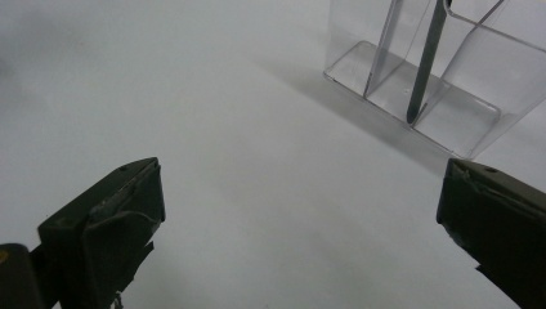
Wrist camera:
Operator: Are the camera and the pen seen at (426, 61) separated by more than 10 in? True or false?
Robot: False
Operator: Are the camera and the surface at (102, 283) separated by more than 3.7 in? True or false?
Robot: False
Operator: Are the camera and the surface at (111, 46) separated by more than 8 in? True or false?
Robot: True
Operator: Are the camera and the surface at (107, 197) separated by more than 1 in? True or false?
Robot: True
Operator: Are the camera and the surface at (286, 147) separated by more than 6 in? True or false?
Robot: True
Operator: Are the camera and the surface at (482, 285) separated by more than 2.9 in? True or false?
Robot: True
